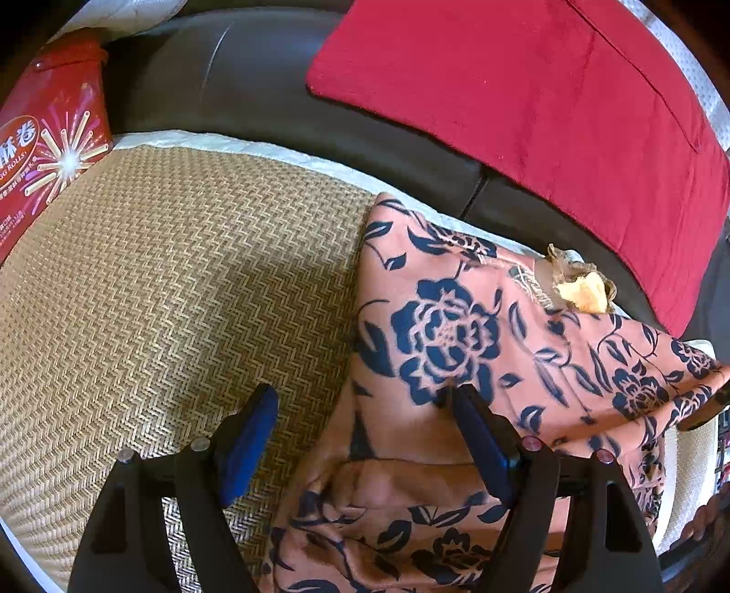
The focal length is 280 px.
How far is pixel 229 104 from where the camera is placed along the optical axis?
21.2 cm

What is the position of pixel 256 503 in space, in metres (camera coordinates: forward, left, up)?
(0.106, 0.052, -0.092)

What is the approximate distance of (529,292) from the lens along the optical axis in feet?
0.674

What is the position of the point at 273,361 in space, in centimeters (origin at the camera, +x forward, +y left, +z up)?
(14.4, 4.8, -2.6)

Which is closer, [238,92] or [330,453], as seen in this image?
[330,453]

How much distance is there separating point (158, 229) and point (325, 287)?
0.435 ft

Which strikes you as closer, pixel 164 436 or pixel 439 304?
pixel 164 436

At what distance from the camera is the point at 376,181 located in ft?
0.861

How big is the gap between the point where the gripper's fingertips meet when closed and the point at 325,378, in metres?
0.027

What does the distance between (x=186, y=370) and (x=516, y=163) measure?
1.102 ft

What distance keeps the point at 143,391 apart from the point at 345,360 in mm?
116

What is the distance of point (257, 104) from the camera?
0.216 meters

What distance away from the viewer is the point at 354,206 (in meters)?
0.216

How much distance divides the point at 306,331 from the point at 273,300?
28 mm

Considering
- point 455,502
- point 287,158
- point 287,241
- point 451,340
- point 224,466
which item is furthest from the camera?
point 287,158

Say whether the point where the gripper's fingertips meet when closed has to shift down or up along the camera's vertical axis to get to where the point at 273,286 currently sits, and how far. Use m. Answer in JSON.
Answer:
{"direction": "up", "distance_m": 0.051}

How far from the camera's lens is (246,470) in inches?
2.87

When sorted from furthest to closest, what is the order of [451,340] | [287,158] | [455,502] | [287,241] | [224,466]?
[287,158]
[287,241]
[451,340]
[455,502]
[224,466]

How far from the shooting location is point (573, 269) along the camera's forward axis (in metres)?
0.245

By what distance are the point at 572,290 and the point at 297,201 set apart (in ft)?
0.884

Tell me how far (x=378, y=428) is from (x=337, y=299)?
0.084 m

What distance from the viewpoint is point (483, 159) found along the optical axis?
9.38 inches

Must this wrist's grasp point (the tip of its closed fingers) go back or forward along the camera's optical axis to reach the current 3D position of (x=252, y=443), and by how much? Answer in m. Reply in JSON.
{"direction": "back", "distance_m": 0.049}

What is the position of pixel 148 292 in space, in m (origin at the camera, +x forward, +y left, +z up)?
(0.135, 0.132, 0.013)

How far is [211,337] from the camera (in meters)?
0.137

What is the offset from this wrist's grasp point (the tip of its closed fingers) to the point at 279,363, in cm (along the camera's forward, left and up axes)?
(1.4, 4.5, 0.8)

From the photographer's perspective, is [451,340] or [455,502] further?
[451,340]
